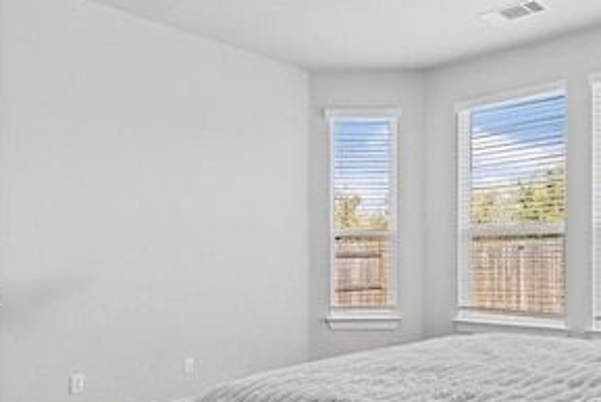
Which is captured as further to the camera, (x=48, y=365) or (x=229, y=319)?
(x=229, y=319)

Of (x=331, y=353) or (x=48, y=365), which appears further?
(x=331, y=353)

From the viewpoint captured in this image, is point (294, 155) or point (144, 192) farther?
point (294, 155)

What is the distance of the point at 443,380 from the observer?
1968mm

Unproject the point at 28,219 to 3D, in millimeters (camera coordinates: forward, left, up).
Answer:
(3739, 1527, -117)

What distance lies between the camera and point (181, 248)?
4.46 m

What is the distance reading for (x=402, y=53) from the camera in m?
4.97

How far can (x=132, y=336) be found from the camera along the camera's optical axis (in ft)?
13.6

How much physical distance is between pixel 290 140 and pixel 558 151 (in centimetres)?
198

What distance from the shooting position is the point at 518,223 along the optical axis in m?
4.77

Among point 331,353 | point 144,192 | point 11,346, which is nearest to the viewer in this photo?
point 11,346

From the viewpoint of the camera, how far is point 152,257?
430 cm

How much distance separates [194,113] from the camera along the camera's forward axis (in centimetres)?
461

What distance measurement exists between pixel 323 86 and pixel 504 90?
141 cm

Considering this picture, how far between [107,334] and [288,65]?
2492 millimetres

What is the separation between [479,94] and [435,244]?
118 cm

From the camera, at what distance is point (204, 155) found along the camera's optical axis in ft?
15.2

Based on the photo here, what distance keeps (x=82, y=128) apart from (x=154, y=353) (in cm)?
148

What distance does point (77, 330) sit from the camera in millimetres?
3879

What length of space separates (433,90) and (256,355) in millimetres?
2496

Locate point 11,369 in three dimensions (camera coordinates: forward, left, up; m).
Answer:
(3.58, 1.59, -0.94)

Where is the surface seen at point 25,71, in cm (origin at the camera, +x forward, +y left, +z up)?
(380, 153, 70)

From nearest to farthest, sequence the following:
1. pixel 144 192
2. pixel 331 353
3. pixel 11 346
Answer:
pixel 11 346, pixel 144 192, pixel 331 353
